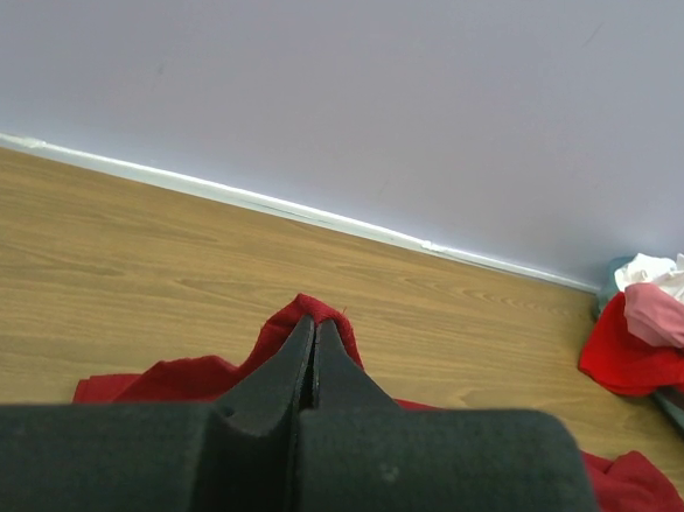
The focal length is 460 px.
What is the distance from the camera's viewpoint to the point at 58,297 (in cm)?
40.5

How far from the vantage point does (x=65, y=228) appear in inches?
18.20

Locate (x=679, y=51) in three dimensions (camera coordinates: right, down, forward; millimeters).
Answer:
(387, -234, 531)

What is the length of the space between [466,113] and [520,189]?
15.3 centimetres

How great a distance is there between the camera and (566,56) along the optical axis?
0.525 m

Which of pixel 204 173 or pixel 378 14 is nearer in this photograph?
pixel 378 14

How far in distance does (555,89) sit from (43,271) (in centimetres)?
59.0

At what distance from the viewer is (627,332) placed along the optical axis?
0.604 m

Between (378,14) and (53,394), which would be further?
(378,14)

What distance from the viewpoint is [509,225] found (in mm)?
693

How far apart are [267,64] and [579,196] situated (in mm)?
471

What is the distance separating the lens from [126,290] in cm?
43.7

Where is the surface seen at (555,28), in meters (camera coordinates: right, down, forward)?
(0.232, -0.248, 0.504)

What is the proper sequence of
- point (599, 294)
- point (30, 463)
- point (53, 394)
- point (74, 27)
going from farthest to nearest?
point (599, 294) → point (74, 27) → point (53, 394) → point (30, 463)

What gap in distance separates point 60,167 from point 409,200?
0.439 m

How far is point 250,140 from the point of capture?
1.873 feet

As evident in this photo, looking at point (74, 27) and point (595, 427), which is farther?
point (595, 427)

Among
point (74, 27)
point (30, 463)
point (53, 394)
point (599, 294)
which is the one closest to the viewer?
point (30, 463)

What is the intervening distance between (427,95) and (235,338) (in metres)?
0.356

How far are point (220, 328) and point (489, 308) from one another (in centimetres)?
37.5

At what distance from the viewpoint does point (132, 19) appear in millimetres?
468

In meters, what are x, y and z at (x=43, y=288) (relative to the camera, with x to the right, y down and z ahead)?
(-0.271, 0.030, 0.406)

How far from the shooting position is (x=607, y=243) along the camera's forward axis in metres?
0.731
